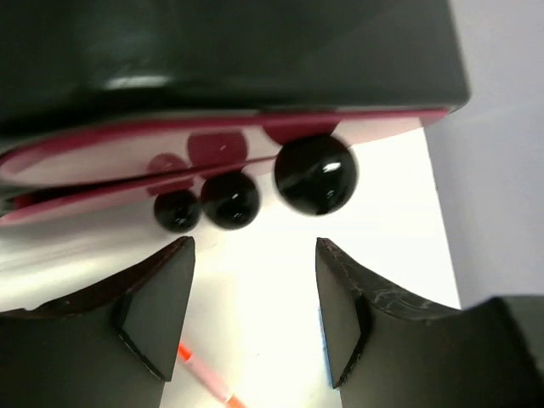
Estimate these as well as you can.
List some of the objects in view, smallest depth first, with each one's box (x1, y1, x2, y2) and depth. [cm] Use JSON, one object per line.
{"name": "black ball", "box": [275, 135, 358, 215], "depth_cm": 10.8}
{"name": "black ball", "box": [201, 172, 260, 230], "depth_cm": 16.1}
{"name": "black ball", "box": [154, 190, 201, 233], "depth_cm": 20.5}
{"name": "orange pen", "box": [178, 343, 246, 408], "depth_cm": 24.4}

